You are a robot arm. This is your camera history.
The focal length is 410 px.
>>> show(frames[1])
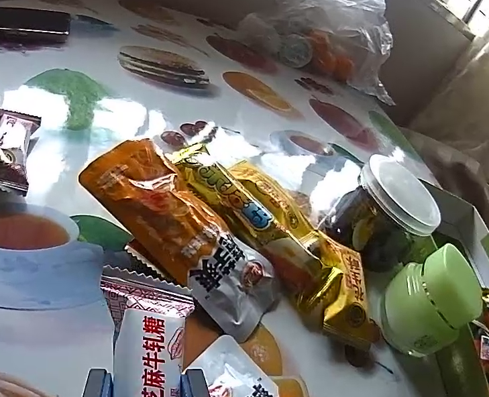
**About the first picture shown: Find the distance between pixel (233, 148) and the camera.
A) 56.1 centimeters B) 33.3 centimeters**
B)

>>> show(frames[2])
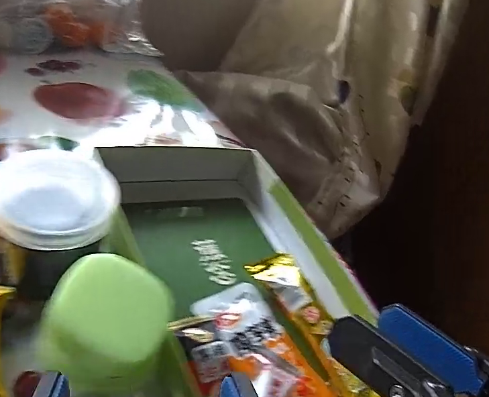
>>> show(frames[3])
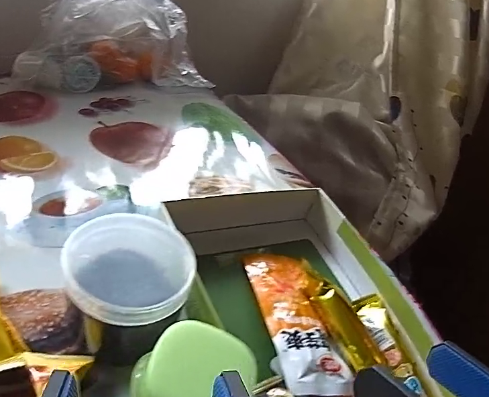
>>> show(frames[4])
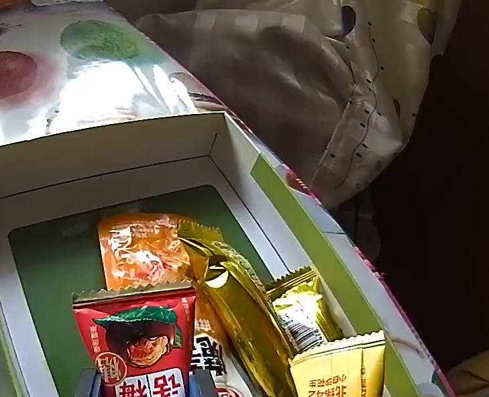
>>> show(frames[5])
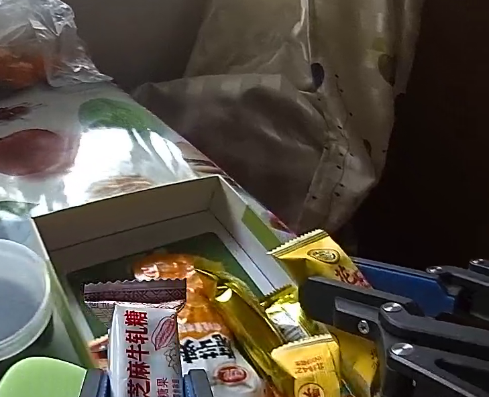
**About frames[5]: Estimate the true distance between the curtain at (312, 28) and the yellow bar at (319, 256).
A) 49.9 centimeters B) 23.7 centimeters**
A)

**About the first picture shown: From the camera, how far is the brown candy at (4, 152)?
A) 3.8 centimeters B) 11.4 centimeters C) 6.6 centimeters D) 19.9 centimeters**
D)

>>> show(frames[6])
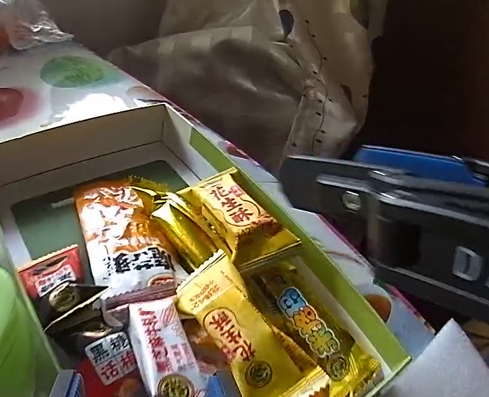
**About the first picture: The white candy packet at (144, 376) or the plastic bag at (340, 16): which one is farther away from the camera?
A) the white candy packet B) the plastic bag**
B)

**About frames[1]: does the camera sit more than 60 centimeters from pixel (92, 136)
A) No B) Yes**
A)

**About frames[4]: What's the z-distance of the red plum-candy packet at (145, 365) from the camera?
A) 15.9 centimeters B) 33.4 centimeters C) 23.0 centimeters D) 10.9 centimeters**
D)

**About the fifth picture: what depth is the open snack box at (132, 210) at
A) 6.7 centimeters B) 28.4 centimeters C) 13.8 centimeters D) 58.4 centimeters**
B)

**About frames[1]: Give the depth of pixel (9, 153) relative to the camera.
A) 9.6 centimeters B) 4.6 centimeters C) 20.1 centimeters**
C)

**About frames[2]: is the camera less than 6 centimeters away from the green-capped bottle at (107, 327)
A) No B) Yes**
A)

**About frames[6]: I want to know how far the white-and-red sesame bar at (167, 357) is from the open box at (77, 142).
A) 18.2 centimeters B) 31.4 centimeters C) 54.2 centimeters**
A)

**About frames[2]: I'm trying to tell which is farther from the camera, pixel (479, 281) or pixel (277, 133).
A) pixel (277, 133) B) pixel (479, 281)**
B)

